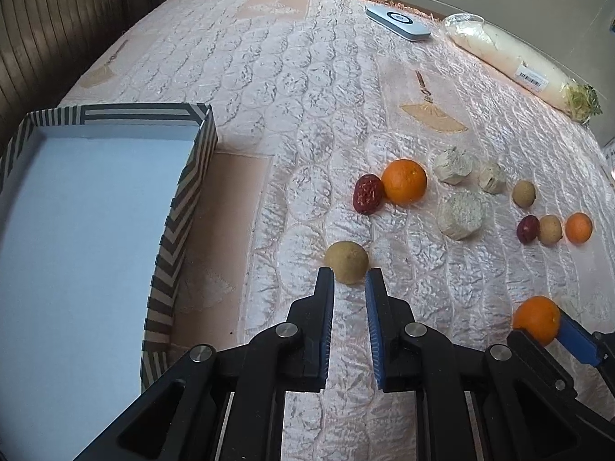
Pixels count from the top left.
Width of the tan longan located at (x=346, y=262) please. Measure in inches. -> 1 in
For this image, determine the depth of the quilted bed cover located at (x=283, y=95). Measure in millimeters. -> 229 mm
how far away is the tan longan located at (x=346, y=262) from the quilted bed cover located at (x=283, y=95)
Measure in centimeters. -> 16 cm
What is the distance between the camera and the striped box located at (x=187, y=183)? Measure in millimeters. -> 136 mm
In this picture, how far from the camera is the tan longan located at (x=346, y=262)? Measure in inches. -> 6 in
